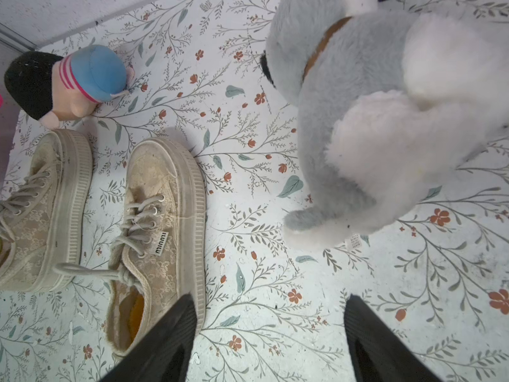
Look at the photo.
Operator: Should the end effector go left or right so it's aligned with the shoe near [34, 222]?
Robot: left
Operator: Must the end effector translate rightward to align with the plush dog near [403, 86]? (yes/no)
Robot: yes
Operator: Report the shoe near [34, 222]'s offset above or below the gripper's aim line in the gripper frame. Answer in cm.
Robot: 9.5 centimetres down
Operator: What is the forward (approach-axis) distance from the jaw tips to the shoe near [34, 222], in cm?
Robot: 19.4 centimetres
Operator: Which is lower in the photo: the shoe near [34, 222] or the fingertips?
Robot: the fingertips
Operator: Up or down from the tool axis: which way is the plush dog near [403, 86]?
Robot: up
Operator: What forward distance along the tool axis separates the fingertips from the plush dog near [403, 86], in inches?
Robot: 3.5 inches
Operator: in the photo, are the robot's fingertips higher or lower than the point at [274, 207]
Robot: lower
